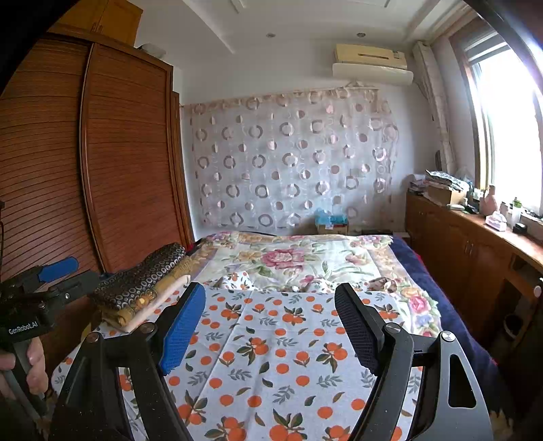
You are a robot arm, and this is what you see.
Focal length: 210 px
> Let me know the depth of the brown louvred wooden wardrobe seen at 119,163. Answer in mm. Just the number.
790
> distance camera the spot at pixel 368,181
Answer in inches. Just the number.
77.4
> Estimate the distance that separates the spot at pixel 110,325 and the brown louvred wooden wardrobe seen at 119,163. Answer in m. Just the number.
0.777
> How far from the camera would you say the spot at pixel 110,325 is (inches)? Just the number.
14.8
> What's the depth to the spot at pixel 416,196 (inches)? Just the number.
67.2
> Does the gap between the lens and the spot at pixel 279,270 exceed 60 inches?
no
